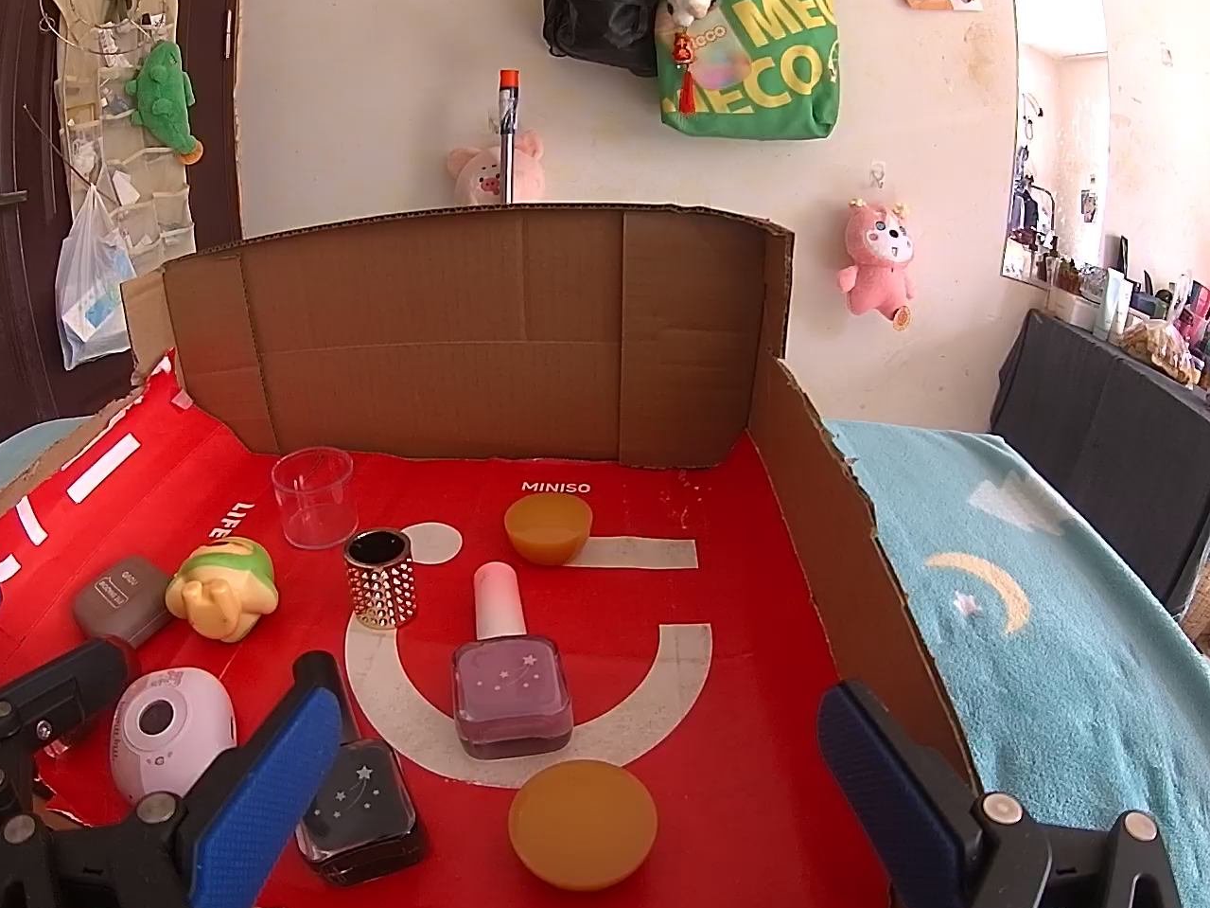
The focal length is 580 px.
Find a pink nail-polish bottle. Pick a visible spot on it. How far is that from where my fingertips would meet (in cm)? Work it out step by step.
Where the fingertips would meet: pixel (581, 678), depth: about 12.9 cm
Pink nail-polish bottle: pixel (509, 680), depth: about 16.5 cm
Ahead = object depth - fingertip depth = 16.5 - 12.9 = 3.6 cm
Right of the fingertips: about -2.1 cm
Down from the fingertips: about 1.1 cm
Distance = sqrt(ahead^2 + right^2 + down^2) = sqrt(3.6^2 + (-2.1)^2 + 1.1^2) = 4.3 cm
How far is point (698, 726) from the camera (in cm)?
17.3
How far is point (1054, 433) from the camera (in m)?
0.866
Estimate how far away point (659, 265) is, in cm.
25.1
